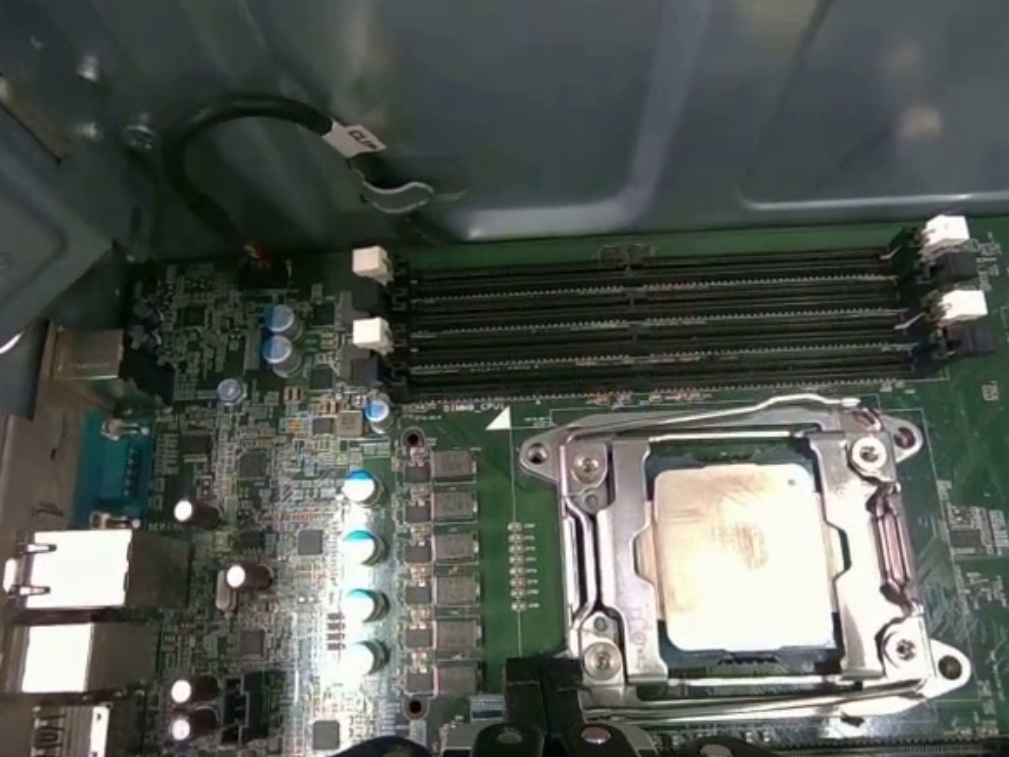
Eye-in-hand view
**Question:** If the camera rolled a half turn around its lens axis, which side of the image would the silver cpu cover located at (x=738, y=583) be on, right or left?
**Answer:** Left.

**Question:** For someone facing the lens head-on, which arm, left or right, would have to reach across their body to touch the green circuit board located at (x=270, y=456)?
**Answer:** Left.

